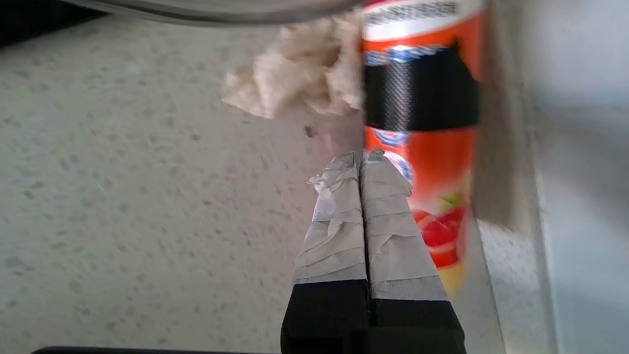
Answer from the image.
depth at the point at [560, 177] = 19.4 cm
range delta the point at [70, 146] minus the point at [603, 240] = -6.3 cm
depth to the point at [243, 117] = 15.7 cm
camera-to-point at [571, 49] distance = 15.9 cm
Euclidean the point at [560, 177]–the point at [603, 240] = 4.5 cm
